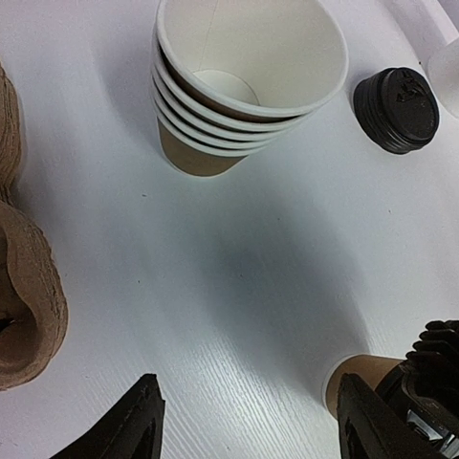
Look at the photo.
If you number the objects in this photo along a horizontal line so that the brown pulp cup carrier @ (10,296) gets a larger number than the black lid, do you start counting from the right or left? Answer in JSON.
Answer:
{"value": "right"}
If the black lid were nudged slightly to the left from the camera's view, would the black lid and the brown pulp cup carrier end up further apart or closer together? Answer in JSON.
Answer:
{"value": "closer together"}
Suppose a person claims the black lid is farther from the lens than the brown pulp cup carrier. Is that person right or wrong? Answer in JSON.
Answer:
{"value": "right"}
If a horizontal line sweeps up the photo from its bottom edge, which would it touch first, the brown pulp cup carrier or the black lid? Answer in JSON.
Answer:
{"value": "the brown pulp cup carrier"}
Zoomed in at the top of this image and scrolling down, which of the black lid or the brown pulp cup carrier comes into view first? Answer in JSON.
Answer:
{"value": "the black lid"}
